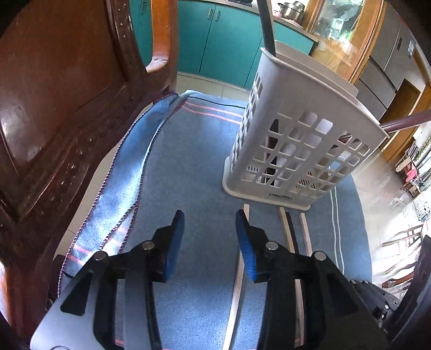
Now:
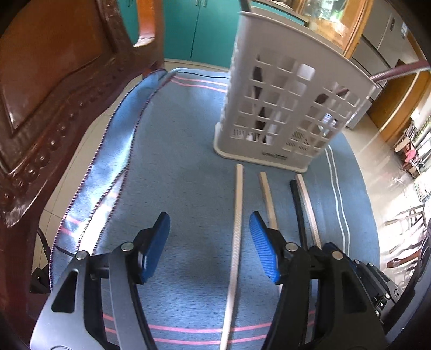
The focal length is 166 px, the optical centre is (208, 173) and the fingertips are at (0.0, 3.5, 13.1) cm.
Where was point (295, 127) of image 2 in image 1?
[304, 174]
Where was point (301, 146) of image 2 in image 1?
[307, 189]
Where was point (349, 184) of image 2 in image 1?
[349, 219]
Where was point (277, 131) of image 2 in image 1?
[287, 176]
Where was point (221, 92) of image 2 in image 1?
[231, 123]
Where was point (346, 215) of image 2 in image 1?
[342, 250]
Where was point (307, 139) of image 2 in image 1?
[314, 184]
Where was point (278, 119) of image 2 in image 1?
[290, 167]
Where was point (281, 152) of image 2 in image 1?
[288, 194]
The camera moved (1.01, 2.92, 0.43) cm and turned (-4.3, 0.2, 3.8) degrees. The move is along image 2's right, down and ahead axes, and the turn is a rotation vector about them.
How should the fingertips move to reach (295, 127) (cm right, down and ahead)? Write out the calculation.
In image 1: (304, 174)
Lens distortion: too large to triangulate
Estimated depth ≈ 14.6 cm
Right of the camera ≈ 8.7 cm
Down from the camera ≈ -4.7 cm
Offset = (right, down, depth) - fingertips = (8.7, -4.7, 14.6) - (0.0, 3.5, 13.1) = (8.7, -8.2, 1.5) cm
Would closing now pinch that exact spot? no
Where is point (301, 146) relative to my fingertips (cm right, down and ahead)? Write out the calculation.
In image 1: (307, 189)
Lens distortion: too large to triangulate
Estimated depth ≈ 16.5 cm
Right of the camera ≈ 10.4 cm
Down from the camera ≈ -3.1 cm
Offset = (right, down, depth) - fingertips = (10.4, -3.1, 16.5) - (0.0, 3.5, 13.1) = (10.4, -6.6, 3.4) cm
Would closing now pinch that exact spot? no
